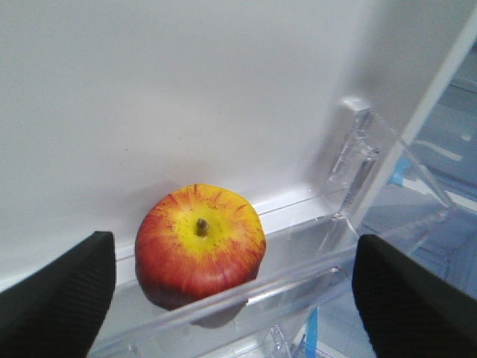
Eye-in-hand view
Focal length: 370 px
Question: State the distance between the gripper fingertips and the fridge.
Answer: 13.9 cm

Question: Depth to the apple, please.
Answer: 17.4 cm

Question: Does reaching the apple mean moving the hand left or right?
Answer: left

